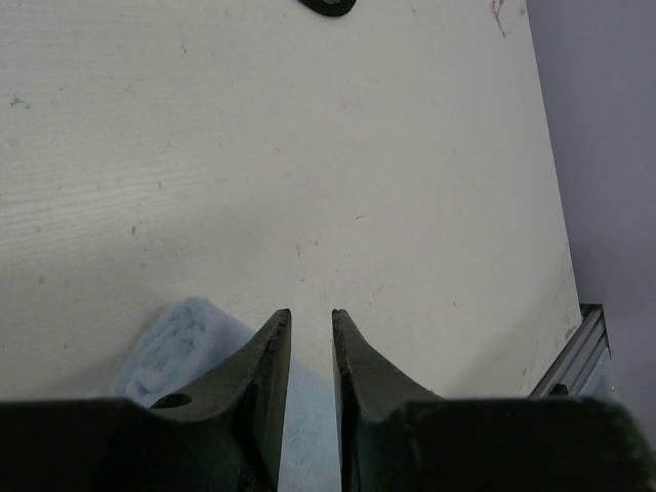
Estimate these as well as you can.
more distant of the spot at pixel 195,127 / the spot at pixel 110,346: the spot at pixel 195,127
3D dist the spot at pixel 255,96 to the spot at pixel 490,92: 0.307 m
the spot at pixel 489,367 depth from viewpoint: 0.413 m
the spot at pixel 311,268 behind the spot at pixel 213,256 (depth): 0.044 m
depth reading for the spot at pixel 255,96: 0.247 m
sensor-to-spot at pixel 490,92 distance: 0.442 m
